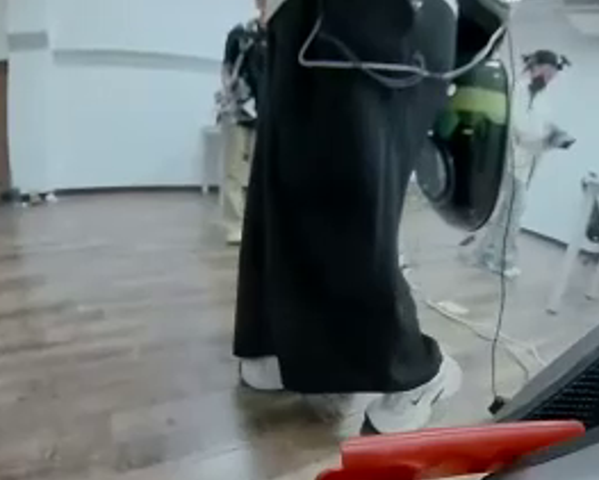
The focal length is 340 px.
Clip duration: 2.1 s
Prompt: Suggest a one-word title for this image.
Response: Indoors

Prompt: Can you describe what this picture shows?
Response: Someone in loose black bottoms and pale shoes stands close to the camera in a white-walled room, with other people and some equipment behind.

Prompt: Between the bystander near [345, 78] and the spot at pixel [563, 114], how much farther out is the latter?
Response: approximately 325.1 cm

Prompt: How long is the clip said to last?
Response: 2.1 s

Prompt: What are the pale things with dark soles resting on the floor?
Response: They are a pair of shoes on someone's feet.

